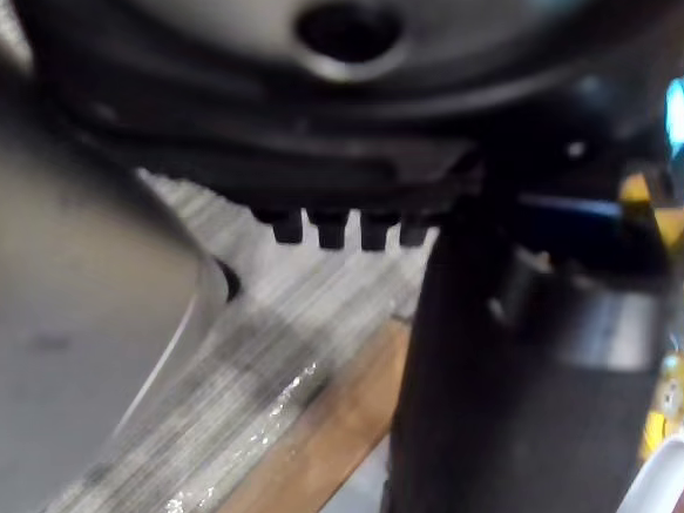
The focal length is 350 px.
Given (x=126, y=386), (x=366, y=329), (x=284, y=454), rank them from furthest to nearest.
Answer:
(x=366, y=329)
(x=284, y=454)
(x=126, y=386)

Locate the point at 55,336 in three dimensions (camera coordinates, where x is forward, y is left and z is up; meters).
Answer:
(0.078, 0.062, -0.017)

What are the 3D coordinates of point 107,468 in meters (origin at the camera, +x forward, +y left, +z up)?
(0.578, 0.384, -0.349)

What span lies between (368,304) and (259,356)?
0.825 feet

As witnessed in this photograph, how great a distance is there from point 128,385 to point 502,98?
104mm

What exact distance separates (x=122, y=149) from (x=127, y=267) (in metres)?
0.04

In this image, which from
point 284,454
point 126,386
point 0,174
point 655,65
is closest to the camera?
point 655,65

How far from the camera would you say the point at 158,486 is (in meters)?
0.61

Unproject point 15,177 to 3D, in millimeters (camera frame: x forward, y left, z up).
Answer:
(73, 64, 15)

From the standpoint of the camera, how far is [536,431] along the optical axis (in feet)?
0.14

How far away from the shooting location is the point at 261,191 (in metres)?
0.06

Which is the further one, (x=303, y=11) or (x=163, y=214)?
(x=163, y=214)

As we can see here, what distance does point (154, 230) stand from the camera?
0.320 ft

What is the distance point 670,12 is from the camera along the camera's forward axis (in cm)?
4.7

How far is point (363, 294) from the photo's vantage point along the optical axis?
2.490 ft

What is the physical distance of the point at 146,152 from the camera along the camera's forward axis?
0.202 feet

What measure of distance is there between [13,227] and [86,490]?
0.71 meters

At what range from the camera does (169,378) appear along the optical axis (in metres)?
0.11

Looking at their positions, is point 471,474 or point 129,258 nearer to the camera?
point 471,474

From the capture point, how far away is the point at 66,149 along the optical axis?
79 mm

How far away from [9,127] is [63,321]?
40 millimetres

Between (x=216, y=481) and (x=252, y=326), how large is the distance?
0.964 ft

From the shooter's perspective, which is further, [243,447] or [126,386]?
[243,447]
